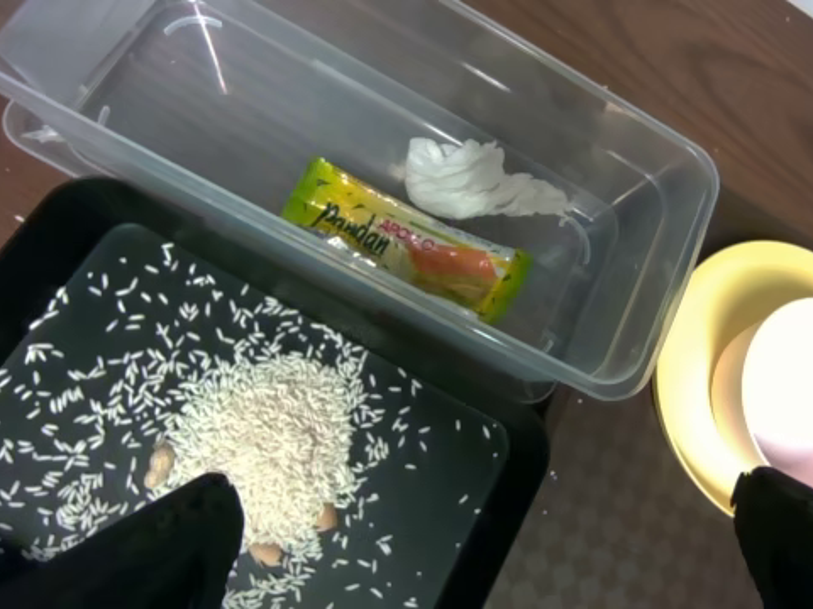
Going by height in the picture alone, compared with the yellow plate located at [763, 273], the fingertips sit lower.
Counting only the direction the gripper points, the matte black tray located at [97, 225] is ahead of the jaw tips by 8 inches.
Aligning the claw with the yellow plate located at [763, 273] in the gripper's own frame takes 7 inches to the right and 3 inches down.
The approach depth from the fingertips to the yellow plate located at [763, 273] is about 11 inches.
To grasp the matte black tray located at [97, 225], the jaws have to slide left.
